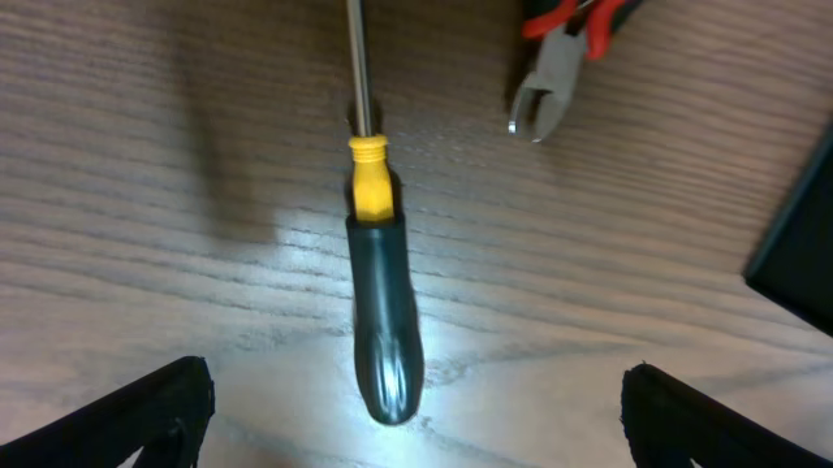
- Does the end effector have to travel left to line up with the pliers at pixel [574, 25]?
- no
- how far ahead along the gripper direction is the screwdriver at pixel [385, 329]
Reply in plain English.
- The fingertips would draw even with the screwdriver at pixel [385, 329] after a forward move of 34 millimeters.
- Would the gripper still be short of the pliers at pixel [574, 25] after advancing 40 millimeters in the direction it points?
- yes
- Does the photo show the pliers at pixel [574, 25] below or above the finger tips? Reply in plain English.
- In the photo, the pliers at pixel [574, 25] is above the finger tips.
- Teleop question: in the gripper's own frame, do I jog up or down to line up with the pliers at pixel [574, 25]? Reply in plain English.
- To aim directly at the pliers at pixel [574, 25], the end effector must shift, in its own frame, up.
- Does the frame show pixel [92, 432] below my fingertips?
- Yes.
